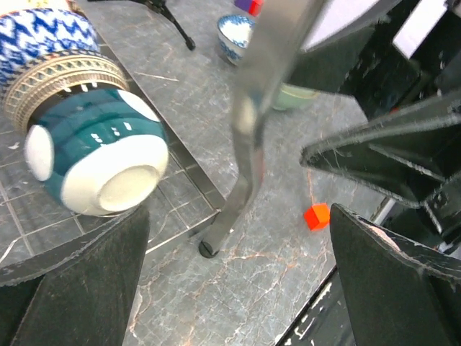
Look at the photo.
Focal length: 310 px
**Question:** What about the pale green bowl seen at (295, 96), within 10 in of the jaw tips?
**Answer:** No.

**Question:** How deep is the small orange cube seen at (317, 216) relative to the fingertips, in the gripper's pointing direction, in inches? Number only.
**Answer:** 5.3

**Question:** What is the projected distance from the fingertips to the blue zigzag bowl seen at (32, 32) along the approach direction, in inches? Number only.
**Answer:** 7.5

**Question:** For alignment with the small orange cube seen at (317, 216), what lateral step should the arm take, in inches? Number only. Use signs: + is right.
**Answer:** 4.0

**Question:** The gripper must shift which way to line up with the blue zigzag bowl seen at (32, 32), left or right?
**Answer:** left

